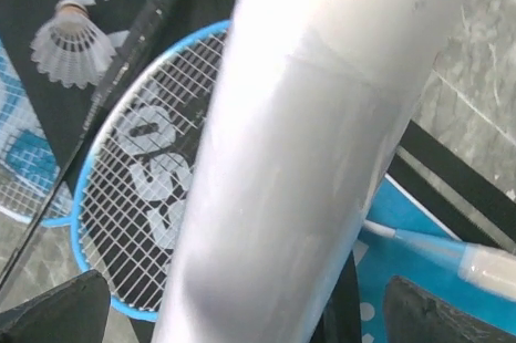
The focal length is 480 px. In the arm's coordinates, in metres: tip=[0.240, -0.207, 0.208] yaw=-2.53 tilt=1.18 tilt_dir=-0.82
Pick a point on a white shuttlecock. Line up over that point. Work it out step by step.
White shuttlecock: at (73, 50)
Where the gripper would land: (253, 285)
Error right in the image ≈ -0.215 m
Error up in the image ≈ 0.229 m
Image right, in the arm's axes = (cos(yaw), sin(yaw)) = (cos(-2.53), sin(-2.53)) = (-0.819, -0.574)
Image up, in the arm's axes = (-sin(yaw), cos(yaw)) = (0.574, -0.819)
Move = error right × image right + error up × image up = -0.215 × (-0.819, -0.574) + 0.229 × (0.574, -0.819) = (0.308, -0.064) m
Target = tip + move = (0.240, -0.207) + (0.308, -0.064) = (0.548, -0.271) m
Distance to move = √(0.308² + (-0.064)²) = 0.315 m
Lined up before the move (within 0.02 m)? 0.315 ≥ 0.02, so no
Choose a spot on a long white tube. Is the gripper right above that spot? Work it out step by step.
Long white tube: at (341, 18)
Where the gripper would land: (253, 285)
Error right in the image ≈ 0.038 m
Error up in the image ≈ 0.060 m
Image right, in the arm's axes = (cos(yaw), sin(yaw)) = (cos(-2.53), sin(-2.53)) = (-0.819, -0.574)
Image up, in the arm's axes = (-sin(yaw), cos(yaw)) = (0.574, -0.819)
Move = error right × image right + error up × image up = 0.038 × (-0.819, -0.574) + 0.060 × (0.574, -0.819) = (0.003, -0.071) m
Target = tip + move = (0.240, -0.207) + (0.003, -0.071) = (0.243, -0.278) m
Distance to move = √(0.003² + (-0.071)²) = 0.071 m
Lined up (within 0.02 m)? 0.071 ≥ 0.02, so no
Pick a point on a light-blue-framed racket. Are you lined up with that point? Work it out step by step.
Light-blue-framed racket: at (1, 153)
Where the gripper would land: (253, 285)
Error right in the image ≈ -0.314 m
Error up in the image ≈ 0.160 m
Image right, in the arm's axes = (cos(yaw), sin(yaw)) = (cos(-2.53), sin(-2.53)) = (-0.819, -0.574)
Image up, in the arm's axes = (-sin(yaw), cos(yaw)) = (0.574, -0.819)
Move = error right × image right + error up × image up = -0.314 × (-0.819, -0.574) + 0.160 × (0.574, -0.819) = (0.349, 0.049) m
Target = tip + move = (0.240, -0.207) + (0.349, 0.049) = (0.589, -0.158) m
Distance to move = √(0.349² + 0.049²) = 0.352 m
Lined up (within 0.02 m)? 0.352 ≥ 0.02, so no
